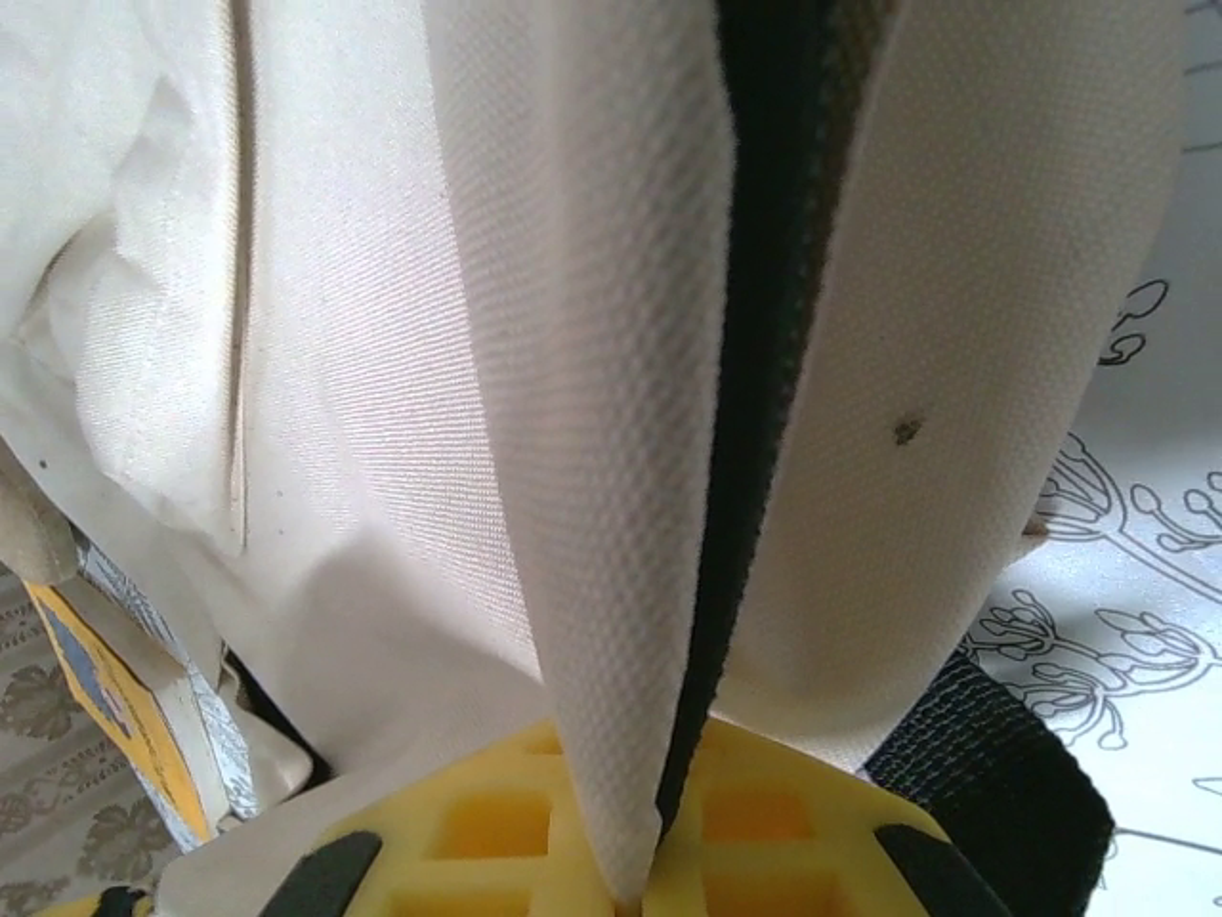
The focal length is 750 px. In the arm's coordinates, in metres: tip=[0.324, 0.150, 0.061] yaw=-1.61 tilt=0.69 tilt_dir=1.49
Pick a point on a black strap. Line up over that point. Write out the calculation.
Black strap: at (969, 755)
Where the gripper would land: (738, 636)
Error right in the picture: about 0.031 m
Error up in the picture: about -0.021 m
Picture right, in the arm's axes = (cos(yaw), sin(yaw)) = (cos(-1.61), sin(-1.61)) = (-0.039, -0.999)
Picture up, in the arm's axes = (-sin(yaw), cos(yaw)) = (0.999, -0.039)
Move = error right * picture right + error up * picture up = 0.031 * (-0.039, -0.999) + (-0.021) * (0.999, -0.039) = (-0.022, -0.030) m
Goal = tip + move = (0.324, 0.150) + (-0.022, -0.030) = (0.302, 0.120) m
Length of the move = sqrt((-0.022)^2 + (-0.030)^2) = 0.037 m
Already lined up (within 0.02 m)? 0.037 >= 0.02, so no
